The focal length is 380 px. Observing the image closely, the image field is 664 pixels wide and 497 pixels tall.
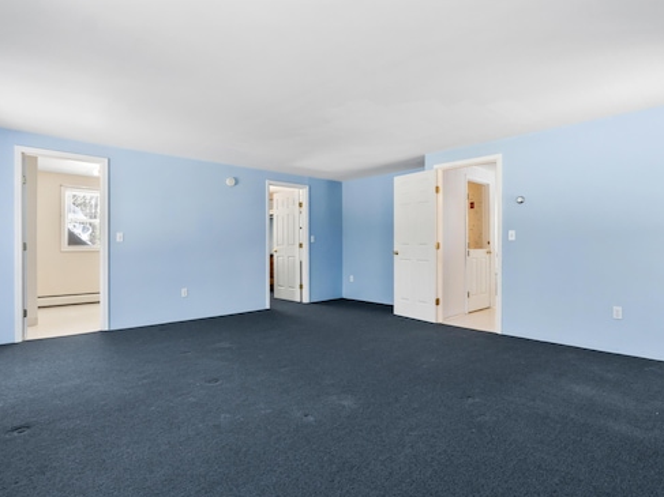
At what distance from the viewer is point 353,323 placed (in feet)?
17.1

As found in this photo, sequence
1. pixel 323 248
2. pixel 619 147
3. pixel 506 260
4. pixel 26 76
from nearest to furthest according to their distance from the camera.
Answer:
pixel 26 76 < pixel 619 147 < pixel 506 260 < pixel 323 248

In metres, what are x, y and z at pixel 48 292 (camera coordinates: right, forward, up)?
(-5.02, 6.60, -0.78)

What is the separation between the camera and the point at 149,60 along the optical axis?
8.59 ft

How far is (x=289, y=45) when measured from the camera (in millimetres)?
2461

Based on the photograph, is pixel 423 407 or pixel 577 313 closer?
pixel 423 407

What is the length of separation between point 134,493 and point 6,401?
5.57 feet

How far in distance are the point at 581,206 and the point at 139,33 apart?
166 inches

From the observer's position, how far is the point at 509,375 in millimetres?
3174

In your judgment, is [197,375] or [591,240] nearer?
[197,375]

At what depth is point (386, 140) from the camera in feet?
15.3

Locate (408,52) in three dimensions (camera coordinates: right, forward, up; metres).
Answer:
(0.50, 2.55, 1.28)

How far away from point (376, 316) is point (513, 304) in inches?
74.9

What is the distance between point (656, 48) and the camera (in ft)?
8.42

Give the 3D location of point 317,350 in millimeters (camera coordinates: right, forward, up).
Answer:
(-157, 3860, -1047)

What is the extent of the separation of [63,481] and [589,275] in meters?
4.58

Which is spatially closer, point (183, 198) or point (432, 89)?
point (432, 89)

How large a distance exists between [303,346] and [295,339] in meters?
0.32

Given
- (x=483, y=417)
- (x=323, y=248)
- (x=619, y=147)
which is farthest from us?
(x=323, y=248)

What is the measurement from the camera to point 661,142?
11.9 ft

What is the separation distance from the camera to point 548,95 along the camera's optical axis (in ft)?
10.9

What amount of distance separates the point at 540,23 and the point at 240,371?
3212 mm

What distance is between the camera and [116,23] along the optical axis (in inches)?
85.7
